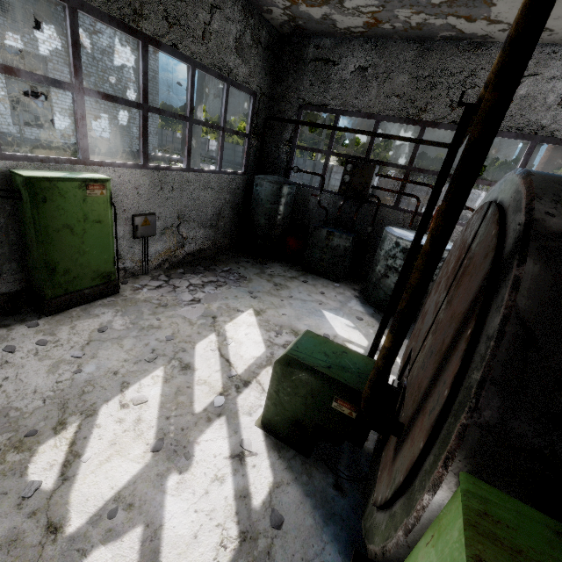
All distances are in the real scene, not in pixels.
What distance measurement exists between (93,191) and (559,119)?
34.1 ft

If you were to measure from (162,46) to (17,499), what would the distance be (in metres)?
7.65

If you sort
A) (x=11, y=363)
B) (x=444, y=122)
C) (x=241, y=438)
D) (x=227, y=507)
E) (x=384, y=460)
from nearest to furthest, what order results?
(x=384, y=460)
(x=227, y=507)
(x=241, y=438)
(x=11, y=363)
(x=444, y=122)

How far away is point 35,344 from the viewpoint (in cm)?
453

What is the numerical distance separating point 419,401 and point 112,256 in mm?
6138

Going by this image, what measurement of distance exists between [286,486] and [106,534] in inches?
72.0

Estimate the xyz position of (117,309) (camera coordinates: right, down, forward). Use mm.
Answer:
(-3369, 587, 5781)

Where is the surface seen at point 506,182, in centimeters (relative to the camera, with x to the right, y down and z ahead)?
(188, -83, 235)

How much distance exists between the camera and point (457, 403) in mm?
1483

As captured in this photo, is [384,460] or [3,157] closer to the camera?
[384,460]

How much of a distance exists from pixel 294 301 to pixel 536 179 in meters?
6.05

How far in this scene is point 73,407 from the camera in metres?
3.70

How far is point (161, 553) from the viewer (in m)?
2.58

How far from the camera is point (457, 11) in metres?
5.96

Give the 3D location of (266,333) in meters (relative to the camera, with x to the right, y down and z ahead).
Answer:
(-0.31, 1.12, 6.02)

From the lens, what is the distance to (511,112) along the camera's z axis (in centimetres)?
700

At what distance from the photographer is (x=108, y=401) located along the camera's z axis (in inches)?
152

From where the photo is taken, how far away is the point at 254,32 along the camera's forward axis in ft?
25.7

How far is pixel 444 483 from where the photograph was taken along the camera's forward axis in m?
1.35

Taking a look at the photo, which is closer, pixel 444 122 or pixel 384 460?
pixel 384 460

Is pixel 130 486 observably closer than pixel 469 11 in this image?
Yes

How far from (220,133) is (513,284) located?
8534 millimetres

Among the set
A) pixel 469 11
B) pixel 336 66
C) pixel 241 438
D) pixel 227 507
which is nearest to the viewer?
pixel 227 507
